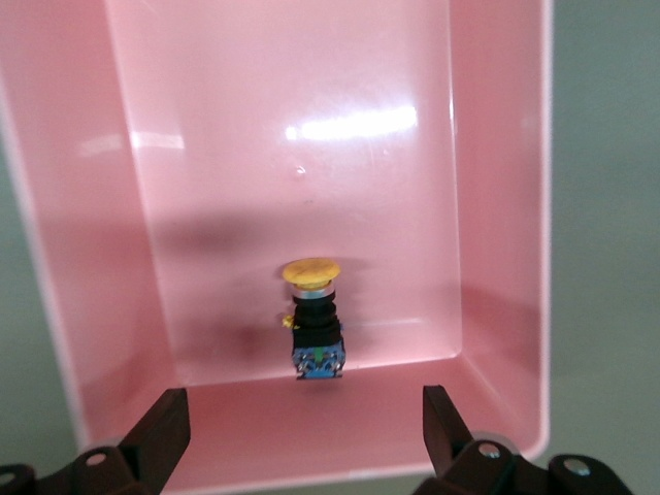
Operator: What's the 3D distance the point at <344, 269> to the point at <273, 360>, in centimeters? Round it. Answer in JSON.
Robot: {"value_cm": 9}
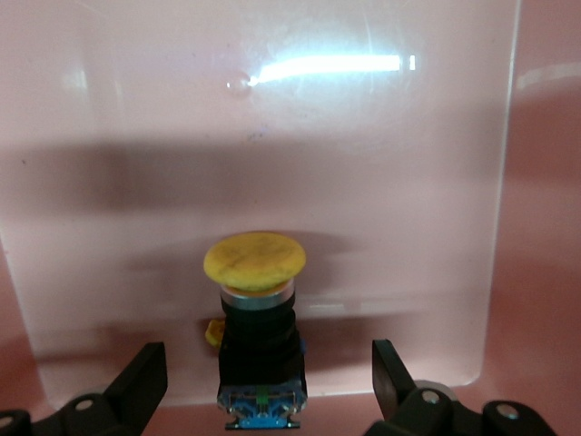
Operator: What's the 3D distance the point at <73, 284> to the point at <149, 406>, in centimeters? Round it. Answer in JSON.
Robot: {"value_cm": 7}
